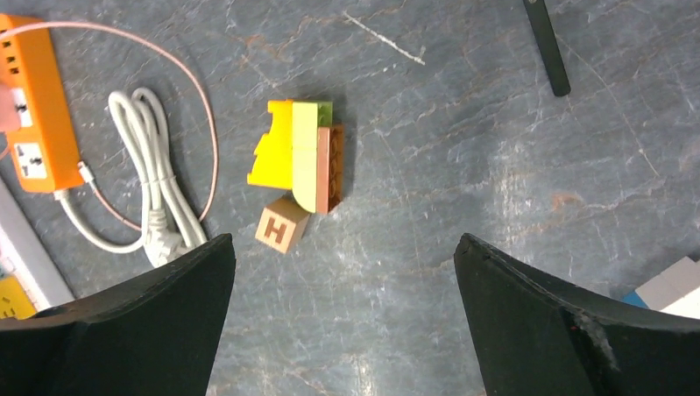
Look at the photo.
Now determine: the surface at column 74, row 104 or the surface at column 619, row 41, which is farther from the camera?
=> The surface at column 74, row 104.
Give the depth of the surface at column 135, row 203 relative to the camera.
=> Approximately 37.5 cm.
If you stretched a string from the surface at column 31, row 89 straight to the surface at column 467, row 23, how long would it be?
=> Approximately 37.5 cm.
